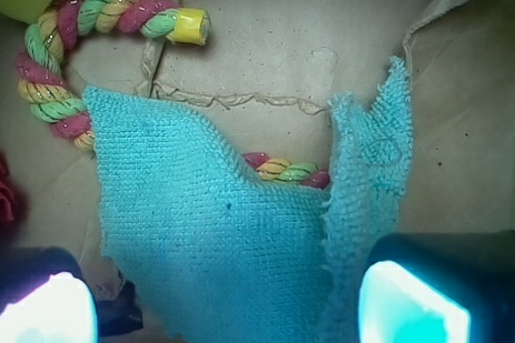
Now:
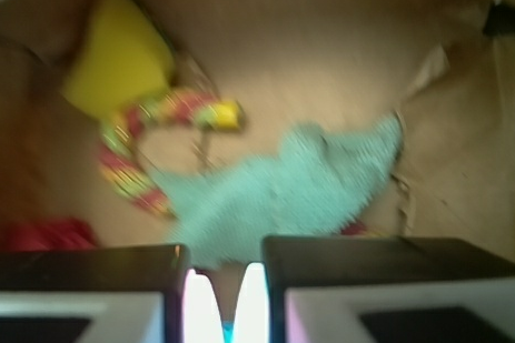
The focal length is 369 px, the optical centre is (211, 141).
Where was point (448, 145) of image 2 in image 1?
[454, 96]
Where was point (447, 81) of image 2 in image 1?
[465, 18]
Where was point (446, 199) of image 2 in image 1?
[443, 160]
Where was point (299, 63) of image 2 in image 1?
out of view
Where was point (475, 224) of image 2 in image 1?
[472, 193]
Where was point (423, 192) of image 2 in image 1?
[418, 149]
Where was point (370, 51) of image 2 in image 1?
out of view
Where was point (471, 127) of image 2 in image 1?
[482, 77]
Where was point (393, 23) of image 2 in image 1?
out of view
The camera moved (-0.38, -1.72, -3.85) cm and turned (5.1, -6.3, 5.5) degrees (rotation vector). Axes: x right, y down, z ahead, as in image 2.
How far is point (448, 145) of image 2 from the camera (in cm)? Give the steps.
In image 1: (454, 96)
Lens distortion: too large to triangulate
Depth ≈ 16.7 cm
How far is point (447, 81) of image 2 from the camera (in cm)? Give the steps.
In image 1: (465, 18)
Lens distortion: too large to triangulate
Depth ≈ 16.5 cm
